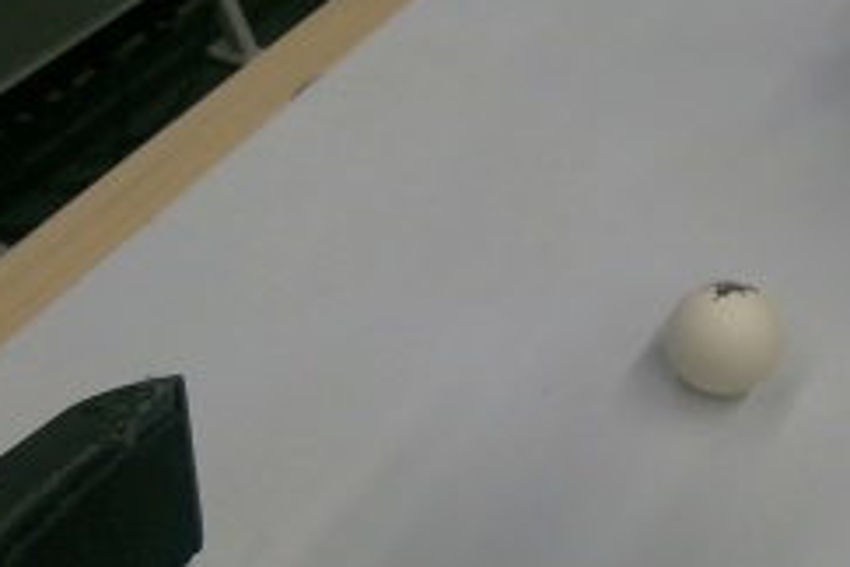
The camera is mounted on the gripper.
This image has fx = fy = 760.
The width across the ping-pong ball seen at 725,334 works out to 4cm.
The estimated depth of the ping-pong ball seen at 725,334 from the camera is 25cm.
